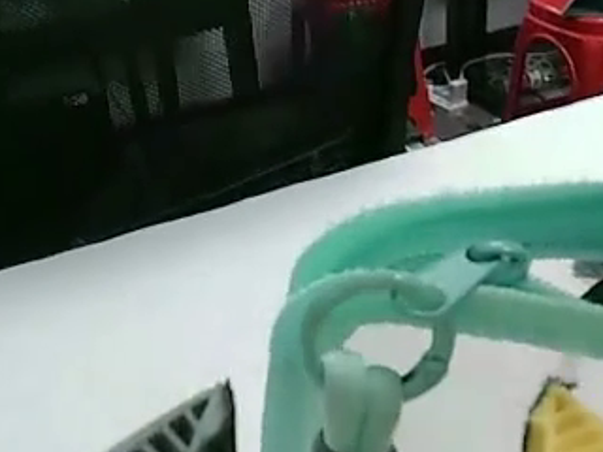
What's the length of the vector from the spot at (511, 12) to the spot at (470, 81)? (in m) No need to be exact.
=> approx. 0.20 m
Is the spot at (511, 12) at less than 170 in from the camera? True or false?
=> true
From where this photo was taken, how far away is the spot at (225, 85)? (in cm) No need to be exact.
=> approx. 68 cm
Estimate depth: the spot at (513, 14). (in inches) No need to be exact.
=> approx. 87 in
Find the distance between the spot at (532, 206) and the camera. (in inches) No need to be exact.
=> approx. 6 in
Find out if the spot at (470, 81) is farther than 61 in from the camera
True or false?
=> true
